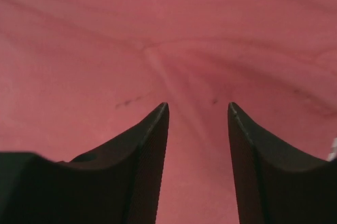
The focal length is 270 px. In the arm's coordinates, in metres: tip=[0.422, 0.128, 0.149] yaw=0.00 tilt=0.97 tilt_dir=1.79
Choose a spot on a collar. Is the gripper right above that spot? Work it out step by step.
Collar: pixel (186, 64)
Spot straight below the gripper: (238, 100)
Gap right in the picture ≈ -0.056 m
Gap up in the picture ≈ 0.038 m
Picture right, in the arm's axes = (cos(yaw), sin(yaw)) = (cos(0.00), sin(0.00)) = (1.000, 0.000)
Picture up, in the arm's axes = (-sin(yaw), cos(yaw)) = (0.000, 1.000)
Move = gap right · picture right + gap up · picture up = -0.056 · (1.000, 0.000) + 0.038 · (0.000, 1.000) = (-0.056, 0.038) m
New position = tip + move = (0.422, 0.128) + (-0.056, 0.038) = (0.366, 0.166) m
Distance to move = √((-0.056)² + 0.038²) = 0.068 m
Lined up (within 0.02 m)? 0.068 ≥ 0.02, so no
